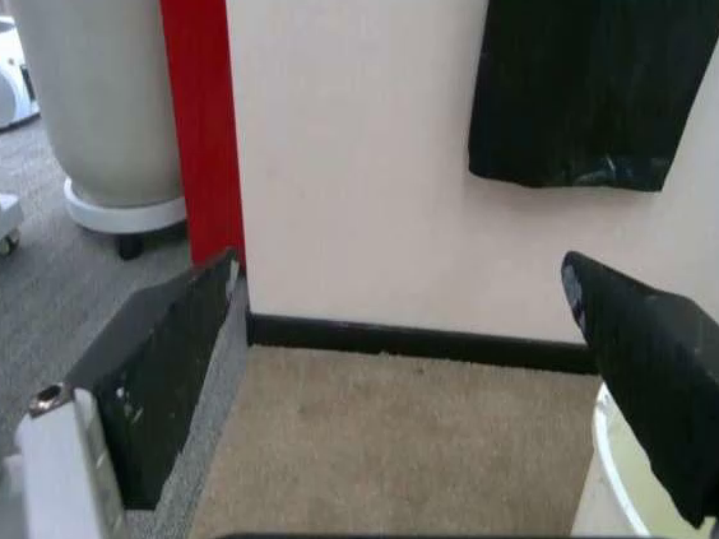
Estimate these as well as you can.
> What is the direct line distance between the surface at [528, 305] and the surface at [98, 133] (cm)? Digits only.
91.3
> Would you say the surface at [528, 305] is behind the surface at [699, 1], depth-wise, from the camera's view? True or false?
true
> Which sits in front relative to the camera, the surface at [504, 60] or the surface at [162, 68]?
surface at [504, 60]
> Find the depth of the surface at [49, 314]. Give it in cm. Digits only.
86.6
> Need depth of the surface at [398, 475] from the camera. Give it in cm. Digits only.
65.5
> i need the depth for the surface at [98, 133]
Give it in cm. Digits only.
86.9
